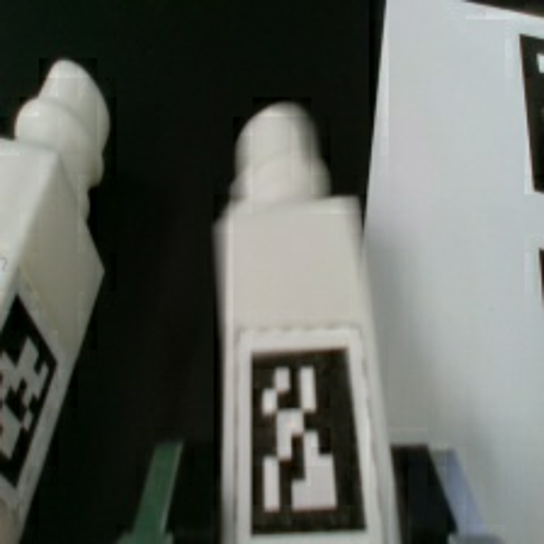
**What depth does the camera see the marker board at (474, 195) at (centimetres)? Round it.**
13 centimetres

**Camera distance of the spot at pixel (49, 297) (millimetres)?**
98 millimetres

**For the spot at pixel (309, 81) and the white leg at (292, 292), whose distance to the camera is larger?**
the spot at pixel (309, 81)

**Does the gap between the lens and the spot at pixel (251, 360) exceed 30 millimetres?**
yes

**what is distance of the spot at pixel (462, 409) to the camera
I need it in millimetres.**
103 millimetres

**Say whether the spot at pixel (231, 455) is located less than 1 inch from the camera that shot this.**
no

